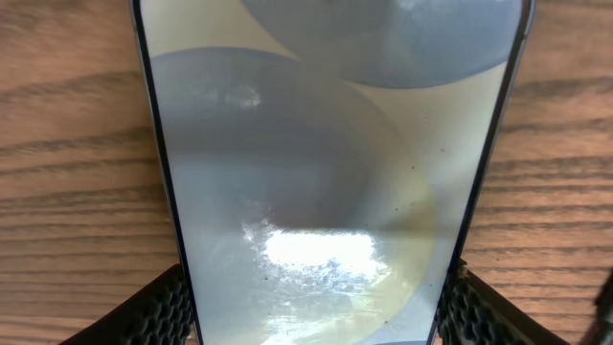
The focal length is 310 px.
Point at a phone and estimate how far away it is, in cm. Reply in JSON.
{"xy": [327, 100], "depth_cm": 6.4}
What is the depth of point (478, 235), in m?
0.10
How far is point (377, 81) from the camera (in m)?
0.06
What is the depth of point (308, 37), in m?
0.06
